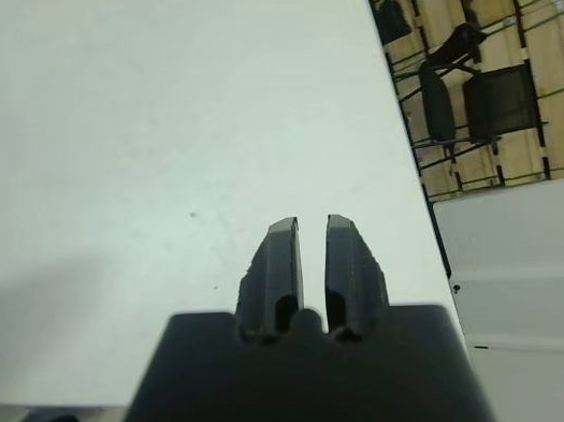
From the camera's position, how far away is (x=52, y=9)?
17.4 centimetres

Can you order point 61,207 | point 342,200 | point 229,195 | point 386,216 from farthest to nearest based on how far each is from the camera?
point 386,216, point 342,200, point 229,195, point 61,207

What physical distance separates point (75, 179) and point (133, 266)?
0.162 feet

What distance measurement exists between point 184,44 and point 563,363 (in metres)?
2.844

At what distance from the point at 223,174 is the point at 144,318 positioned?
10.5 centimetres

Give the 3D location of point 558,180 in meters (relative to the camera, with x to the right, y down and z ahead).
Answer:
(1.759, -0.199, 1.879)

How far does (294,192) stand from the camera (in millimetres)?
283

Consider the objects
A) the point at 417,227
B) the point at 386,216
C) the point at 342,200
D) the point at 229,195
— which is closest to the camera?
the point at 229,195

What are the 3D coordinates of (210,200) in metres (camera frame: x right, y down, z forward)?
(-0.047, -0.007, 0.217)

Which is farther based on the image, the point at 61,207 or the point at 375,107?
the point at 375,107

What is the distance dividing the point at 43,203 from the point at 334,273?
141 mm

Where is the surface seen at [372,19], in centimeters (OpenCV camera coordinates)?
(13.8, -29.1, 49.9)

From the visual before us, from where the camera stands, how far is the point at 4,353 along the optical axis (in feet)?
0.431

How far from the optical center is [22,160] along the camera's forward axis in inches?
5.96

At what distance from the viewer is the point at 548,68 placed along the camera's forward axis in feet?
6.157

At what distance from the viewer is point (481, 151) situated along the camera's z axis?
219.6 centimetres

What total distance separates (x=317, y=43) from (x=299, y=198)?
188 mm

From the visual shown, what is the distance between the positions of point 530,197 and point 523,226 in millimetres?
202

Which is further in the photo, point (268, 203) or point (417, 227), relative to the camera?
point (417, 227)

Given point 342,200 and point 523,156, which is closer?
point 342,200

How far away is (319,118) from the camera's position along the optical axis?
0.336 meters

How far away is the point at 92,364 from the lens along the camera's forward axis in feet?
0.496

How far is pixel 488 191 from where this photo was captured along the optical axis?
220.1cm
